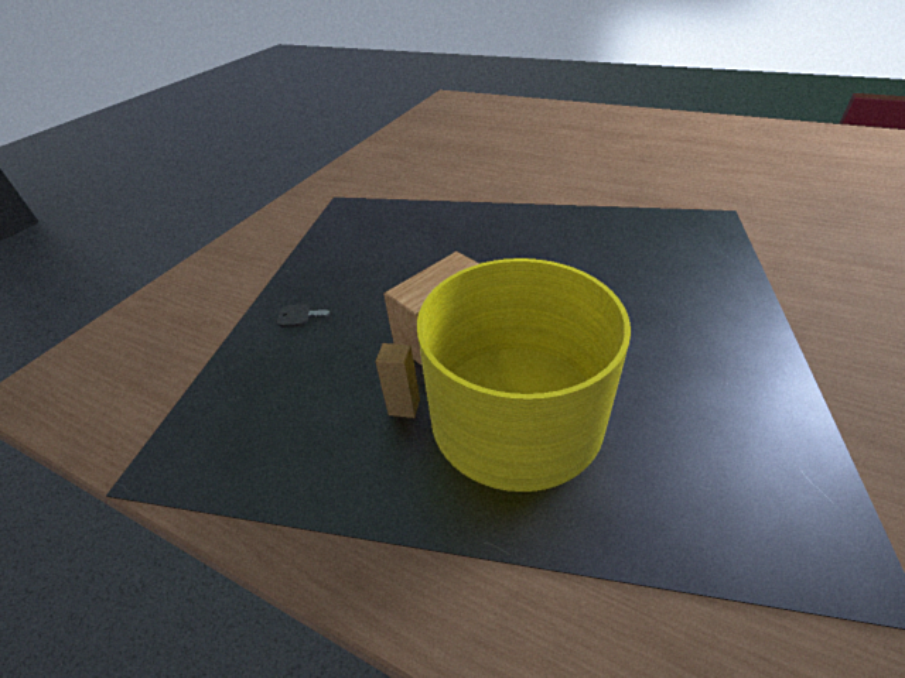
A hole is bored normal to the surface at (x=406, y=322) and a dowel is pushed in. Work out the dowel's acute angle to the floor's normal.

90°

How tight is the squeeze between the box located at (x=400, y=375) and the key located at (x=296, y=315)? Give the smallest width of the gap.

12.4 cm

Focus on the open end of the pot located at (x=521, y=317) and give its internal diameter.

12.0 cm

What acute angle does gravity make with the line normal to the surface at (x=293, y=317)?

2°

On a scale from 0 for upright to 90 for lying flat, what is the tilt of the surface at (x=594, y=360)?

0°

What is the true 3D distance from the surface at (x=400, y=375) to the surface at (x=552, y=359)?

12.7 cm

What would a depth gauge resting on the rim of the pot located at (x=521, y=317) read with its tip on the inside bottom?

8.5 cm

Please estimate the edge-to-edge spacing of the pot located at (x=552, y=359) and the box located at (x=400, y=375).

1.1 cm

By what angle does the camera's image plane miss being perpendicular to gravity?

47°

